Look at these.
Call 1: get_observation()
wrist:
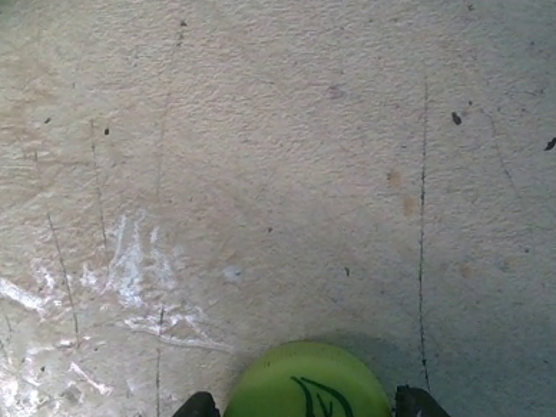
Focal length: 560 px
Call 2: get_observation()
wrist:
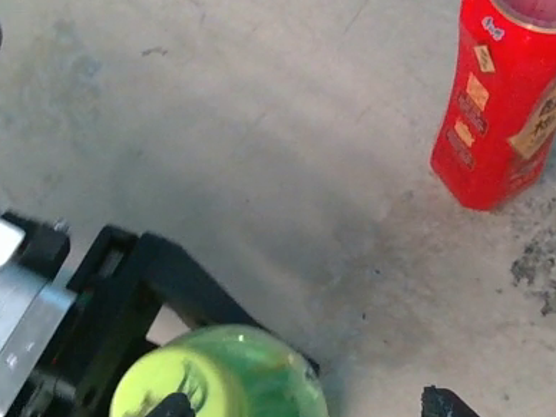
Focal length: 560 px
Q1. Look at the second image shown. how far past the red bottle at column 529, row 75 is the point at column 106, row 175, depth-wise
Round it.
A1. It's 19 cm deeper.

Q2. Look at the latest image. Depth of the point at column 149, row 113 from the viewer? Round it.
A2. I'd estimate 45 cm.

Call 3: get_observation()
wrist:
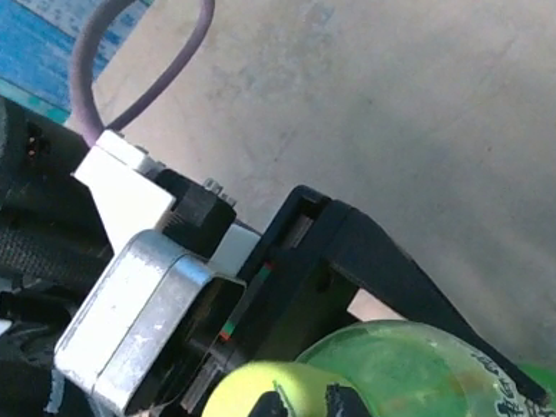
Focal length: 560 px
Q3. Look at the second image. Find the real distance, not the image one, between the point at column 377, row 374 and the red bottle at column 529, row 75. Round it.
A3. Around 20 cm.

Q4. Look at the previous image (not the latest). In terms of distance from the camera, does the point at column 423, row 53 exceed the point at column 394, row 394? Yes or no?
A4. Yes

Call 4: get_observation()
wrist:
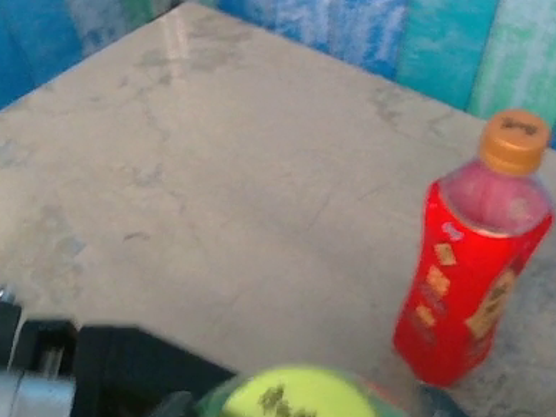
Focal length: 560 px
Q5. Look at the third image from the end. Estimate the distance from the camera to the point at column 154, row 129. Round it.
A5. Somewhere near 44 cm.

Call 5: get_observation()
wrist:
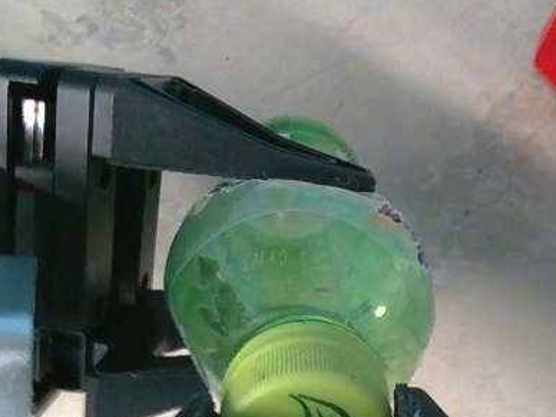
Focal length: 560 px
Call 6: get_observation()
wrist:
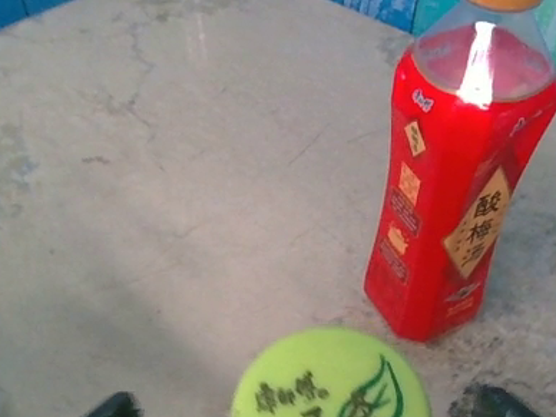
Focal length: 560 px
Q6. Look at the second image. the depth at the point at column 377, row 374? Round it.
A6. That's 34 cm.

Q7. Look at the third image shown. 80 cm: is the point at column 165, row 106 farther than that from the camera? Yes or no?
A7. No

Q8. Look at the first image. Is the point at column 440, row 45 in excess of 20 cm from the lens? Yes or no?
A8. No

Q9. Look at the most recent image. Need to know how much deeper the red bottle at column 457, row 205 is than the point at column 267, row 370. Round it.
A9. Close to 16 cm.

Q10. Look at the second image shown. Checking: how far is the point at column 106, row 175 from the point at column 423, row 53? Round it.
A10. Somewhere around 26 cm.

